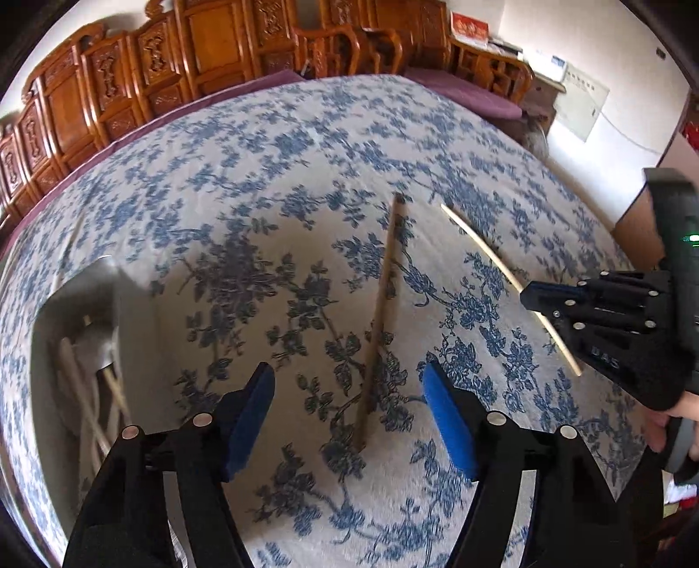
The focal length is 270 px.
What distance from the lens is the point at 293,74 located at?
0.74 m

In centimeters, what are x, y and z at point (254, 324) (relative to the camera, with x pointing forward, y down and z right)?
(16.6, 1.8, -6.1)

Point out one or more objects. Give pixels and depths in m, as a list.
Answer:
- dark chopstick (379, 315): 0.173 m

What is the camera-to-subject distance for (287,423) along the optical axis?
0.452 ft

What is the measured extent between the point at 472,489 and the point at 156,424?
183mm

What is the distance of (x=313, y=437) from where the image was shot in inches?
5.30

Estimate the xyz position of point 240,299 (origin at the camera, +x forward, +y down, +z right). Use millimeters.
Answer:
(175, 1, -75)

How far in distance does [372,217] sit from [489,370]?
148mm

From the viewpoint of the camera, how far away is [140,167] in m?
0.27

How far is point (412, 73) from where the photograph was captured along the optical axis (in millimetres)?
780

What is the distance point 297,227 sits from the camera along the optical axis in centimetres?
20.8

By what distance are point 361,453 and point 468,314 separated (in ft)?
0.38

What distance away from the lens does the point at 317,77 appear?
0.70m

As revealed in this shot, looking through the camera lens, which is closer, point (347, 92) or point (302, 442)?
point (302, 442)

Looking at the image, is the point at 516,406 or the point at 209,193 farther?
the point at 209,193

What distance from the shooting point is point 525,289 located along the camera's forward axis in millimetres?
174

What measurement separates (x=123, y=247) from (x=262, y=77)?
3.367ft

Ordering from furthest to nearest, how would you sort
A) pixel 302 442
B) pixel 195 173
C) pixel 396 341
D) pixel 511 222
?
pixel 195 173 → pixel 511 222 → pixel 396 341 → pixel 302 442
